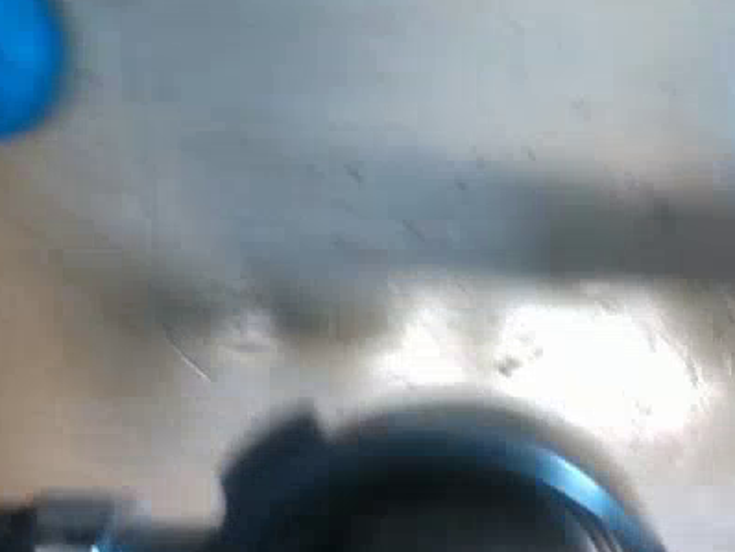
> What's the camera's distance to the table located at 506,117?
24.1 centimetres
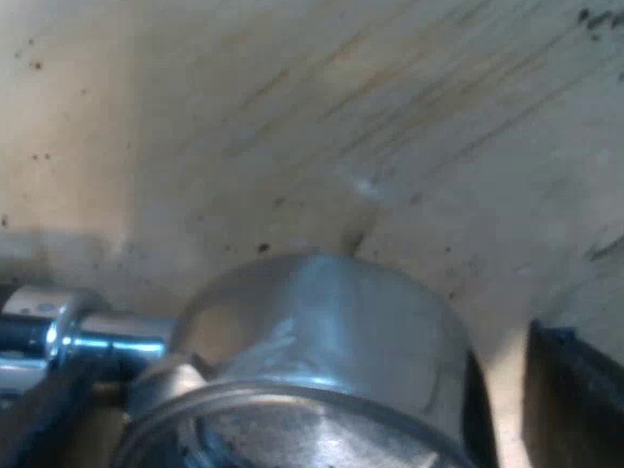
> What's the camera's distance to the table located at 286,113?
10.2 centimetres
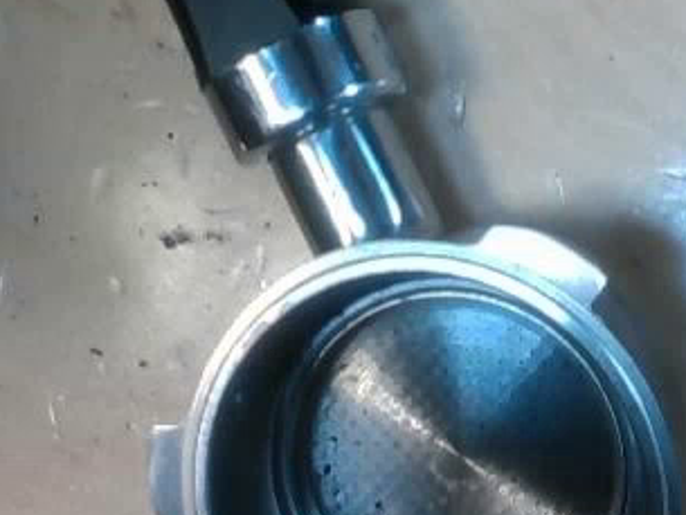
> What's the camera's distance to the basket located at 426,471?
17.3 centimetres
